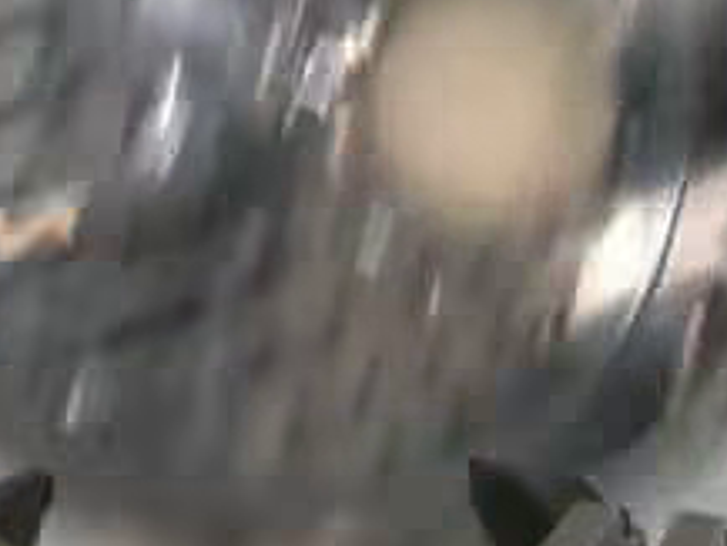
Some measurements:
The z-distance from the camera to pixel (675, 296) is 33.7 centimeters.
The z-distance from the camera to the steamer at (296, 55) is 34.2 centimeters.
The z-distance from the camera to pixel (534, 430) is 34.4 centimeters.
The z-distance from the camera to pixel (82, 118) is 32.5 centimeters.
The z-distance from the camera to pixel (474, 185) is 33.0 centimeters.
